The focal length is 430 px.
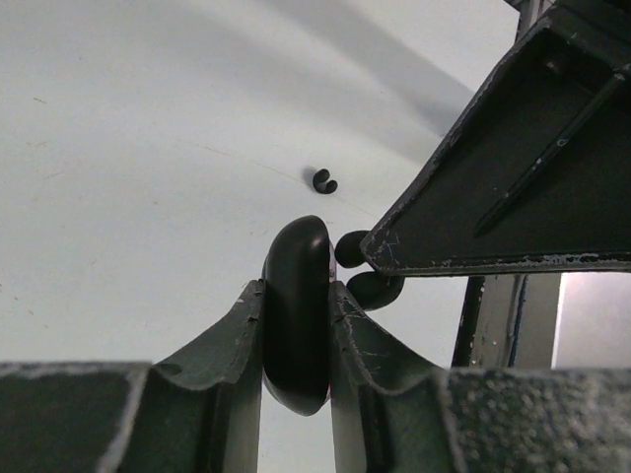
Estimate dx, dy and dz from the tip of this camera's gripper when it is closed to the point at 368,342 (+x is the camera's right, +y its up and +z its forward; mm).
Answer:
(17, -3, -58)

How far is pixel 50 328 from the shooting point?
0.318 metres

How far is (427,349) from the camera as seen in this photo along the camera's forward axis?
45.3cm

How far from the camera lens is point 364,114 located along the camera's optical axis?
48.7cm

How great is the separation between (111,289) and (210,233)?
95mm

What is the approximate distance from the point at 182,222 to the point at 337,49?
0.275 meters

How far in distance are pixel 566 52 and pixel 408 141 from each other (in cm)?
41.1

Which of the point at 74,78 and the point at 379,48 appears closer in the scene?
the point at 74,78

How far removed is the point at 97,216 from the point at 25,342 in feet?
0.361

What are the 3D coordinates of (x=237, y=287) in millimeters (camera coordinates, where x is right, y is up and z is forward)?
(-71, -46, 384)

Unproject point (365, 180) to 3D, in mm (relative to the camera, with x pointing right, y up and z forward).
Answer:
(54, 61, 467)

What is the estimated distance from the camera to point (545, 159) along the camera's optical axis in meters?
0.107

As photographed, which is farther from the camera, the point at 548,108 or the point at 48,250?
the point at 48,250

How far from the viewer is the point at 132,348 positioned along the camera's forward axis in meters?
0.338

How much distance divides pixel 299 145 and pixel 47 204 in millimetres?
237

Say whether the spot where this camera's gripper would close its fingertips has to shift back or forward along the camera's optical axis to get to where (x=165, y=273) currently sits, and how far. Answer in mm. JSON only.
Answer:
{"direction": "forward", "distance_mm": 212}

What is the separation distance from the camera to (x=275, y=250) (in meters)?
0.139

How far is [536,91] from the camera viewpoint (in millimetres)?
114

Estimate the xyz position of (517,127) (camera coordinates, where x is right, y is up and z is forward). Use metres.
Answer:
(0.055, 0.030, 0.117)

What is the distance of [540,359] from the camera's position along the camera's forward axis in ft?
1.656

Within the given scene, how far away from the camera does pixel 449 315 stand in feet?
1.556

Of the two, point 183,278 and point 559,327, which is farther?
point 559,327

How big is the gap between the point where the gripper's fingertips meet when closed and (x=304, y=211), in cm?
28.3

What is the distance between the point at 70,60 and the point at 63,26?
3.4cm

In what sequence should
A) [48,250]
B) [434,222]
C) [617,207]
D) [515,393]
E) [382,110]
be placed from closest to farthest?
[515,393] → [617,207] → [434,222] → [48,250] → [382,110]

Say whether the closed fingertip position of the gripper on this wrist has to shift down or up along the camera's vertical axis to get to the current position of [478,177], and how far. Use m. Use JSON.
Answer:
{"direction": "up", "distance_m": 0.036}

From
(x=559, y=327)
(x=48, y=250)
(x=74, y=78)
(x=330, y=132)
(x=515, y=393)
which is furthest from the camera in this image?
(x=559, y=327)
